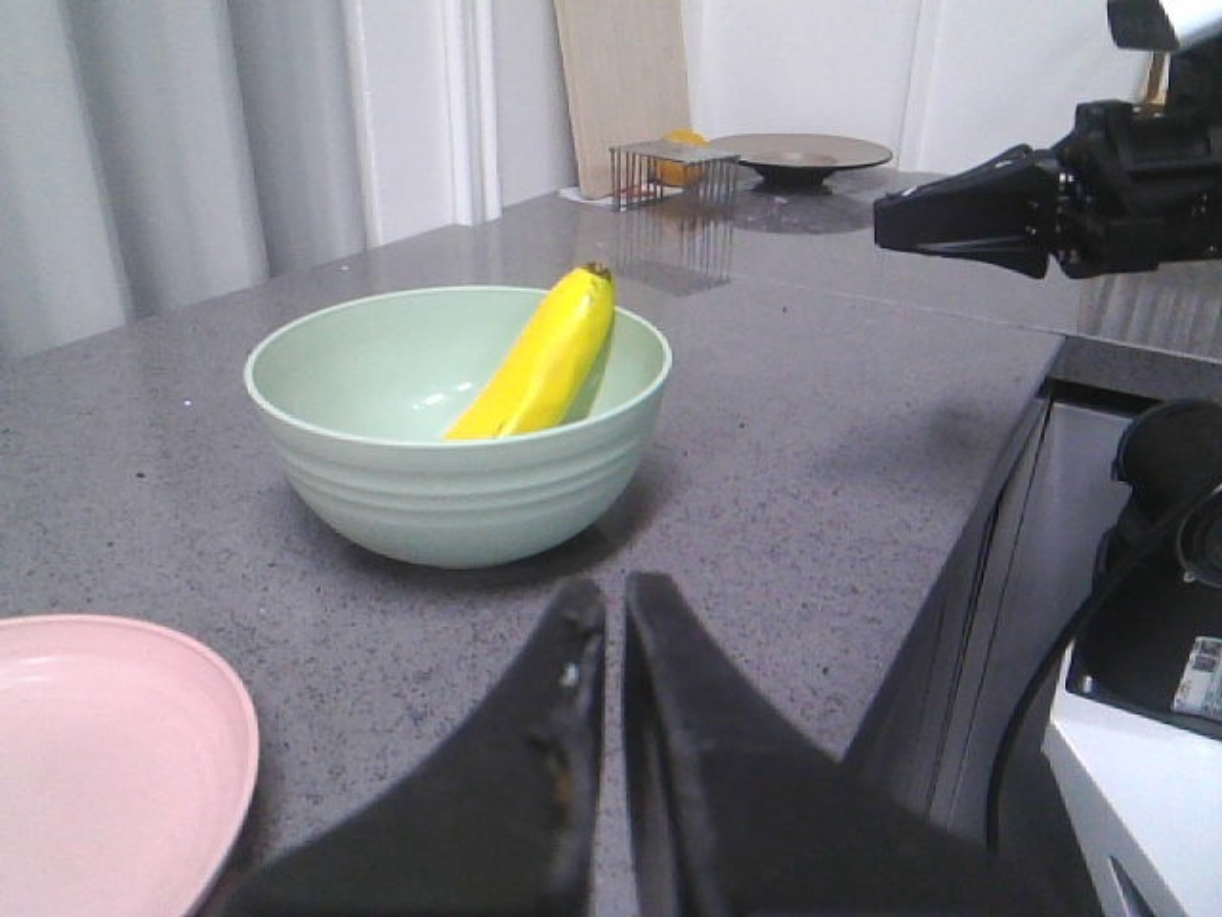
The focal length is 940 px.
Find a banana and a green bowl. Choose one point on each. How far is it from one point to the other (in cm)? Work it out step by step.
Banana: pixel (531, 390), depth ≈ 47.7 cm
Green bowl: pixel (358, 386), depth ≈ 50.9 cm
Offset across the image ≈ 9.7 cm
Depth offset = 50.9 − 47.7 = 3.2 cm
Straight-line distance = √(offset across the image² + depth offset²) = √(9.7² + 3.2²) = 10.2 cm
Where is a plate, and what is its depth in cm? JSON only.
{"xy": [128, 726], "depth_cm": 34.0}
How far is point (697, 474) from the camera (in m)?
0.55
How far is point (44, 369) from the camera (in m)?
0.63
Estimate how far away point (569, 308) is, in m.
0.49
